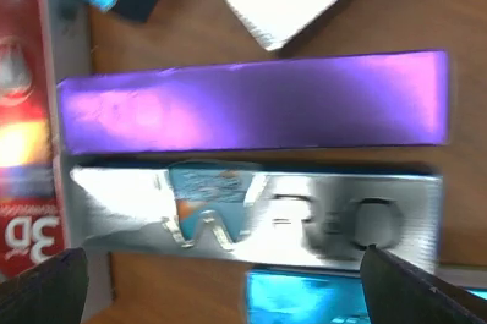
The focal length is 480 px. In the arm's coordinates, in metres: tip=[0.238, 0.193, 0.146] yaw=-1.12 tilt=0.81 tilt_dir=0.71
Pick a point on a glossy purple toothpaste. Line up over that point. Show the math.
Glossy purple toothpaste: pixel (247, 100)
Spot straight below the gripper: (274, 216)
Gap right in the image ≈ -0.010 m
Gap up in the image ≈ 0.056 m
Image right, in the arm's axes = (cos(yaw), sin(yaw)) = (cos(-1.12), sin(-1.12)) = (0.436, -0.900)
Image up, in the arm's axes = (-sin(yaw), cos(yaw)) = (0.900, 0.436)
Move = gap right × image right + gap up × image up = -0.010 × (0.436, -0.900) + 0.056 × (0.900, 0.436) = (0.046, 0.033) m
Goal = tip + move = (0.238, 0.193) + (0.046, 0.033) = (0.284, 0.226) m
Length of the move = √(0.046² + 0.033²) = 0.057 m
Already lined up (within 0.02 m)? 0.057 ≥ 0.02, so no
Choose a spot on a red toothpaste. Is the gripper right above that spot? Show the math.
Red toothpaste: pixel (17, 165)
Spot straight below the gripper: (274, 216)
Gap right in the image ≈ -0.145 m
Gap up in the image ≈ 0.025 m
Image right, in the arm's axes = (cos(yaw), sin(yaw)) = (cos(-1.12), sin(-1.12)) = (0.436, -0.900)
Image up, in the arm's axes = (-sin(yaw), cos(yaw)) = (0.900, 0.436)
Move = gap right × image right + gap up × image up = -0.145 × (0.436, -0.900) + 0.025 × (0.900, 0.436) = (-0.041, 0.141) m
Goal = tip + move = (0.238, 0.193) + (-0.041, 0.141) = (0.197, 0.334) m
Length of the move = √((-0.041)² + 0.141²) = 0.147 m
Lined up (within 0.02 m)? 0.147 ≥ 0.02, so no
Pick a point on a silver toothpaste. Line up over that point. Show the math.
Silver toothpaste: pixel (247, 218)
Spot straight below the gripper: (274, 216)
Gap right in the image ≈ -0.013 m
Gap up in the image ≈ -0.001 m
Image right, in the arm's axes = (cos(yaw), sin(yaw)) = (cos(-1.12), sin(-1.12)) = (0.436, -0.900)
Image up, in the arm's axes = (-sin(yaw), cos(yaw)) = (0.900, 0.436)
Move = gap right × image right + gap up × image up = -0.013 × (0.436, -0.900) + (-0.001) × (0.900, 0.436) = (-0.007, 0.011) m
Goal = tip + move = (0.238, 0.193) + (-0.007, 0.011) = (0.231, 0.204) m
Length of the move = √((-0.007)² + 0.011²) = 0.013 m
Already lined up (within 0.02 m)? 0.013 < 0.02, so yes
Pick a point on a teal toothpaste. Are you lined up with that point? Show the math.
Teal toothpaste: pixel (311, 312)
Spot straight below the gripper: (274, 216)
Gap right in the image ≈ 0.019 m
Gap up in the image ≈ -0.045 m
Image right, in the arm's axes = (cos(yaw), sin(yaw)) = (cos(-1.12), sin(-1.12)) = (0.436, -0.900)
Image up, in the arm's axes = (-sin(yaw), cos(yaw)) = (0.900, 0.436)
Move = gap right × image right + gap up × image up = 0.019 × (0.436, -0.900) + (-0.045) × (0.900, 0.436) = (-0.032, -0.037) m
Goal = tip + move = (0.238, 0.193) + (-0.032, -0.037) = (0.206, 0.156) m
Length of the move = √((-0.032)² + (-0.037)²) = 0.049 m
Lined up (within 0.02 m)? 0.049 ≥ 0.02, so no
